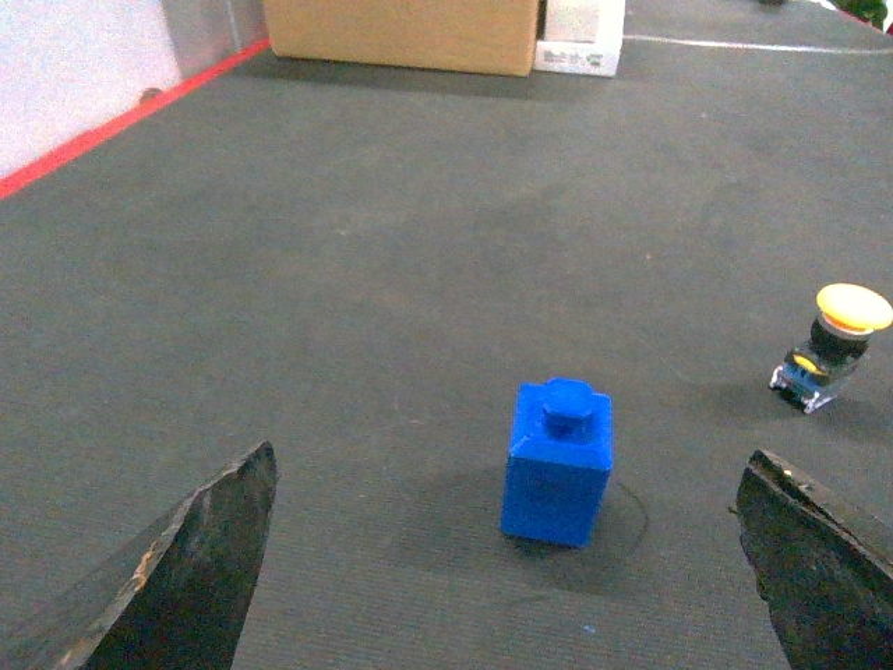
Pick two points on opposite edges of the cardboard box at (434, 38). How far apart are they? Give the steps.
Physical size ≈ 45.7 cm
Edge pixels: (269, 38), (535, 38)
Size in the image = 535 - 269 = 266 px
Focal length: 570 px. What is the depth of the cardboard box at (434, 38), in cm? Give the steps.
Depth = focal length * physical size / size in the image = 570 * 45.7 / 266 = 97.9 cm
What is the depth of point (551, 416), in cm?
24.8
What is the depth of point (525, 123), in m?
0.784
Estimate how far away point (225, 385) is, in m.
0.381
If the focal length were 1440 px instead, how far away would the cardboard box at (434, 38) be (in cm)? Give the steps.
Depth = focal length * physical size / size in the image = 1440 * 45.7 / 266 = 247.4 cm
